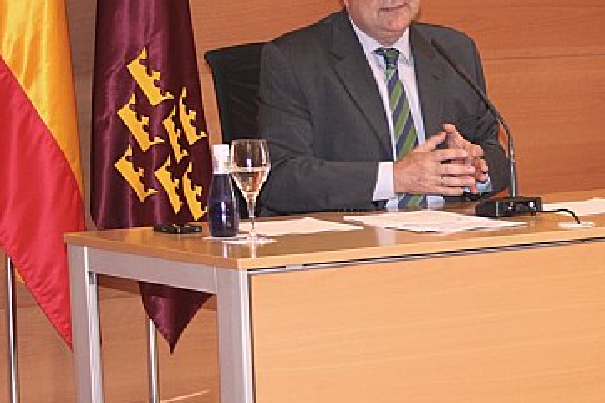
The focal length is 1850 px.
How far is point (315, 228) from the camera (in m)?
3.779
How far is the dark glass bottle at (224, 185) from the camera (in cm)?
360.5
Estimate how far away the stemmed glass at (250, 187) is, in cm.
351.4
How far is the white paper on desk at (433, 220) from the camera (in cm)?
377.0
